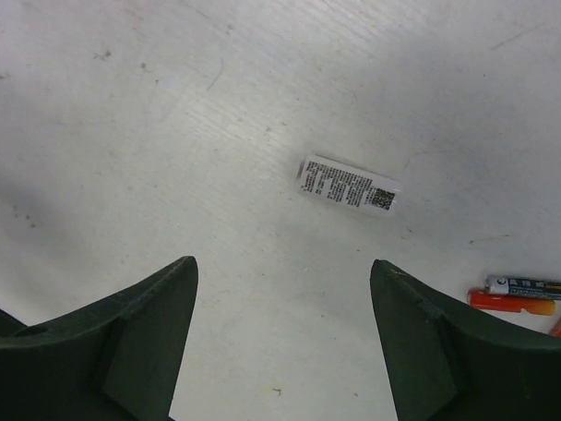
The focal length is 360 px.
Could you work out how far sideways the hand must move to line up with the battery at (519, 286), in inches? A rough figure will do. Right 5 in
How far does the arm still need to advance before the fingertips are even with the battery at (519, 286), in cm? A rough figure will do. 2 cm
